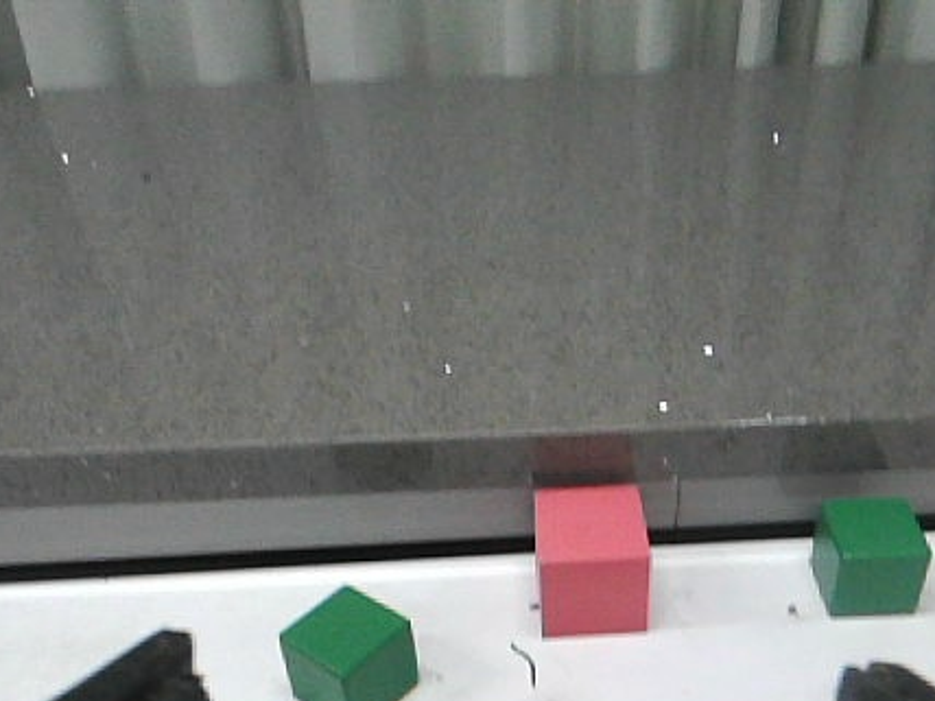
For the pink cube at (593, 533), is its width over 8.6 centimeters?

No.

